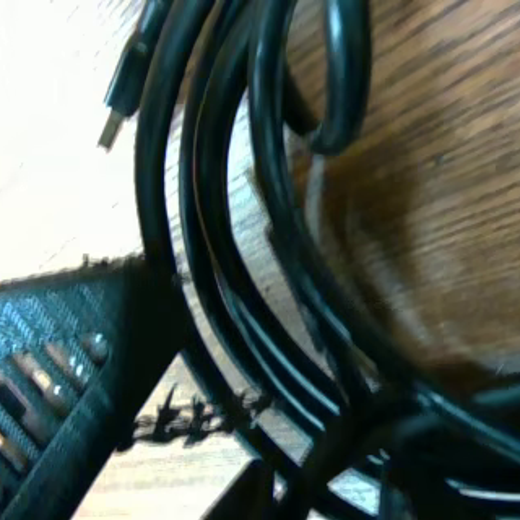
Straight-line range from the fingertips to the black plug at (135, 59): 11 centimetres.
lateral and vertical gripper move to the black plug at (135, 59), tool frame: Left: 5 centimetres and up: 7 centimetres.
